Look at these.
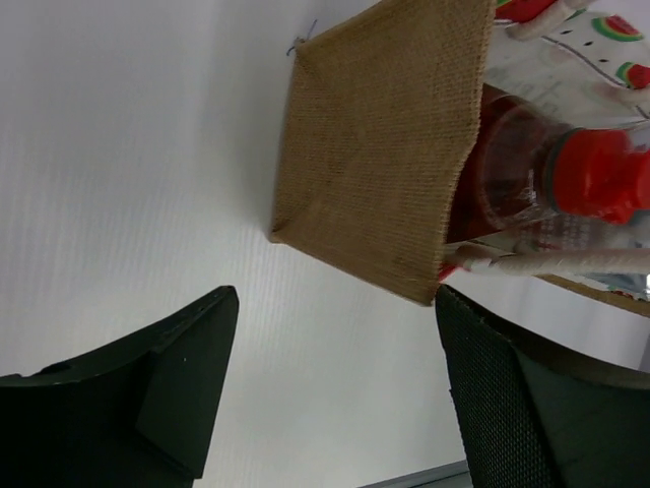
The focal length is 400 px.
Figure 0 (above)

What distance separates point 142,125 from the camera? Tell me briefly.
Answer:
Around 9.1 inches.
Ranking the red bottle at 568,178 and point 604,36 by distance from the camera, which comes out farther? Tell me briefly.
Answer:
Point 604,36, I'd say.
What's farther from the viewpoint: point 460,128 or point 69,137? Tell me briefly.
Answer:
Point 69,137 lies farther out.
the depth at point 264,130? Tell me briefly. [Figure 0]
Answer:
About 10.5 inches.
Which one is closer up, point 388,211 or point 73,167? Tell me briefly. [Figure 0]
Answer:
Point 388,211, by the look of it.
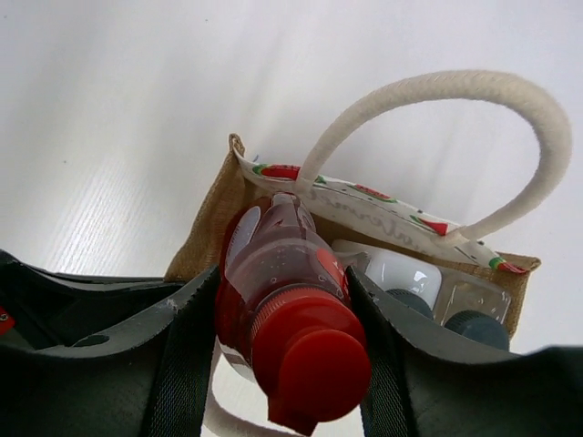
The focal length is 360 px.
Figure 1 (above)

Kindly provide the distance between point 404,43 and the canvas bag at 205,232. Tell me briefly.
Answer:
Around 11.9 inches, point to point.
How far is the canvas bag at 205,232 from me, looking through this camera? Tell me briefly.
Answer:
About 9.2 inches from the camera.
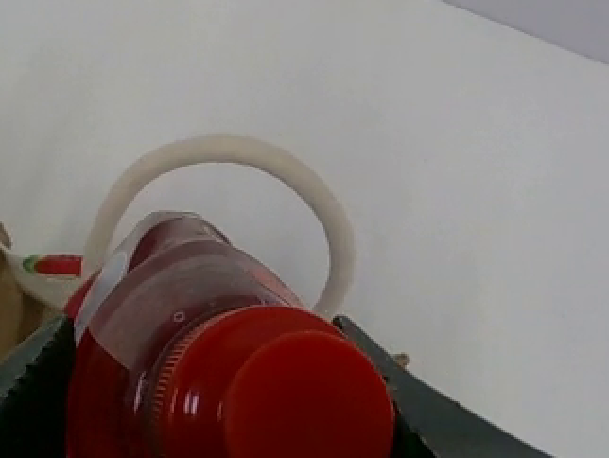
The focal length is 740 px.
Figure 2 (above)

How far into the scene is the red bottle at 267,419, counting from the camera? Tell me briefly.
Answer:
Maybe 3.3 inches.
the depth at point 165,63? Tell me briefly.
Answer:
21.7 inches from the camera.
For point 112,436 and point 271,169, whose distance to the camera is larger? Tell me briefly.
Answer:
Point 271,169, it's more distant.
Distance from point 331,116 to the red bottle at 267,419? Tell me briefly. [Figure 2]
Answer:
Estimated: 19.7 inches.
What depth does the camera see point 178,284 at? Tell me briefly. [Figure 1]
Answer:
Roughly 8.8 inches.
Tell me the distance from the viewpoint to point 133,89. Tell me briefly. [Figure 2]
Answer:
It's 21.2 inches away.
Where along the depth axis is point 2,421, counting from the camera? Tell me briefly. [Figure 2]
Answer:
Depth: 3.5 inches.
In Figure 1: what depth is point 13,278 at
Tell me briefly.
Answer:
The depth is 5.2 inches.
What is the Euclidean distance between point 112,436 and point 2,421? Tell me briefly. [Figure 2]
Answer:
Estimated: 1.1 inches.
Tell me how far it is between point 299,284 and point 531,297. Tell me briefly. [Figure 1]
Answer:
Roughly 15.3 inches.
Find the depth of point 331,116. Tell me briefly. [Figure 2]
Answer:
Point 331,116 sits about 22.5 inches away.
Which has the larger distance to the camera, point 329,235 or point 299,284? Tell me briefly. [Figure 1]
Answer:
Point 329,235, it's more distant.
